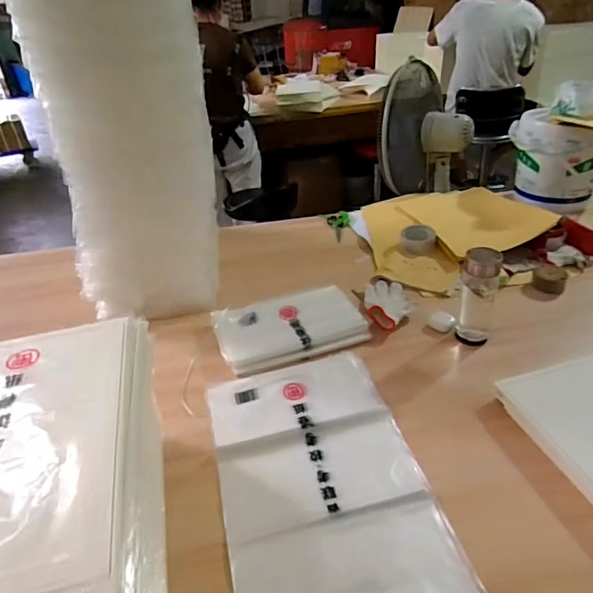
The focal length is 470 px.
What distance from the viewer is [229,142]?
2270mm

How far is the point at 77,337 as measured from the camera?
59.4 centimetres

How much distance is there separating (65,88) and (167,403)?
22.24 inches

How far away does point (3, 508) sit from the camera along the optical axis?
40.0 centimetres

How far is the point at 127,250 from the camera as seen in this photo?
96.9cm

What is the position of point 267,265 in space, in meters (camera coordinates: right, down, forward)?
(-0.077, -0.083, 1.281)

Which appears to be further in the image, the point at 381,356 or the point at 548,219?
the point at 548,219

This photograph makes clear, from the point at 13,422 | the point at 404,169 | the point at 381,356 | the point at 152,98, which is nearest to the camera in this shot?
the point at 13,422

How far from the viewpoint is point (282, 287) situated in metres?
1.201

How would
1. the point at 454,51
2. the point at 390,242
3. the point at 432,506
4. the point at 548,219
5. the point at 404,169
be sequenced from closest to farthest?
the point at 432,506 → the point at 548,219 → the point at 390,242 → the point at 404,169 → the point at 454,51

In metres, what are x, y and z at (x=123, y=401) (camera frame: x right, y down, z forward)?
(-0.183, 0.112, 0.503)

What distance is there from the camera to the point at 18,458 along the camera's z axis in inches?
17.58

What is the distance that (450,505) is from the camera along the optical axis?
676 mm

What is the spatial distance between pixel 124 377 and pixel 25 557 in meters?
0.203

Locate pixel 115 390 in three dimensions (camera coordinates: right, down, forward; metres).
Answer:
(-0.196, 0.102, 0.512)

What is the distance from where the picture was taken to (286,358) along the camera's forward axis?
3.011ft

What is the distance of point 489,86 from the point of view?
228.7 centimetres

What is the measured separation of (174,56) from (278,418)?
0.646 metres

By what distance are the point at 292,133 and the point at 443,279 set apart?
5.855ft

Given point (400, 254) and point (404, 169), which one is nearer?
point (400, 254)

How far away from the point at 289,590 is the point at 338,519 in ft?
0.358

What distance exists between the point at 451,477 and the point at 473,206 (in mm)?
805

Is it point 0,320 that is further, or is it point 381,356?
point 0,320
